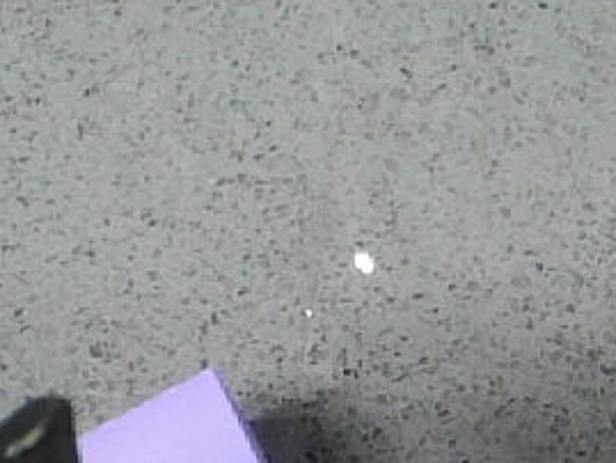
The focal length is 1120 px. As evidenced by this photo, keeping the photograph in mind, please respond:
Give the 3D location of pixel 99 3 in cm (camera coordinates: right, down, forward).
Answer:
(-6.5, -7.2, 36.0)

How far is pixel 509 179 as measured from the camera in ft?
1.076

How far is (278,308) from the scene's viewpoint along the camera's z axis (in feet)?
1.051

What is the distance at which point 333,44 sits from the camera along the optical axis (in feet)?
1.143

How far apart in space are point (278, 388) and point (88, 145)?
0.094 meters

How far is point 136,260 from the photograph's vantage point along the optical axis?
32.9cm

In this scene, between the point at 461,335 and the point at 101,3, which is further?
the point at 101,3

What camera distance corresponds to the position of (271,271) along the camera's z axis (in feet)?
1.064

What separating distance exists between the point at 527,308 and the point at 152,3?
0.151m

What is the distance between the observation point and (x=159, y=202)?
1.096 ft

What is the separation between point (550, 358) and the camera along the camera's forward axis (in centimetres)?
30.9

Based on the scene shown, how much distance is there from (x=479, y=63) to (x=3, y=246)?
149mm

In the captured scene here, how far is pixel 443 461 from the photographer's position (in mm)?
302

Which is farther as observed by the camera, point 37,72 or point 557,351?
point 37,72

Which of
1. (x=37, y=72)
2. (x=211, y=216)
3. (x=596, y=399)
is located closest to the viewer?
(x=596, y=399)

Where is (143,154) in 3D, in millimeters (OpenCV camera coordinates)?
(-48, -23, 340)

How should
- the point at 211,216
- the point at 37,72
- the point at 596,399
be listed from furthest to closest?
the point at 37,72 → the point at 211,216 → the point at 596,399

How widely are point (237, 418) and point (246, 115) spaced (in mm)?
119

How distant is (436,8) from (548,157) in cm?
6.1

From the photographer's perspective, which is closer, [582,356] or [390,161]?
[582,356]

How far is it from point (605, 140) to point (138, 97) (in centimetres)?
14.2

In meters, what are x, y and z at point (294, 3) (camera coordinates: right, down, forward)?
(-0.004, -0.072, 0.355)

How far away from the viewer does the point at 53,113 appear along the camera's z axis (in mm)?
347
